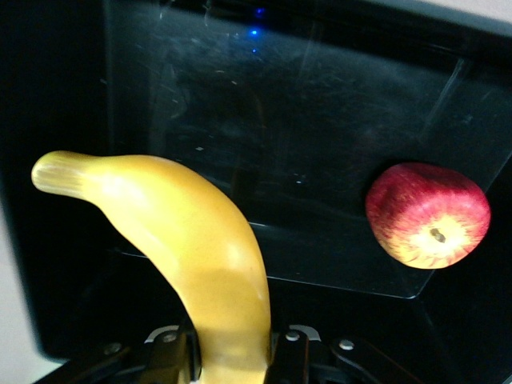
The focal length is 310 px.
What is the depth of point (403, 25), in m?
0.157
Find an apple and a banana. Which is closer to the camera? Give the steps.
Apple: pixel (429, 214), depth ≈ 18.5 cm
Banana: pixel (173, 215), depth ≈ 10.9 cm
Depths: 10.9 < 18.5
Closer: banana
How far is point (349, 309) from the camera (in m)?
0.287
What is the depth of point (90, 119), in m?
0.201
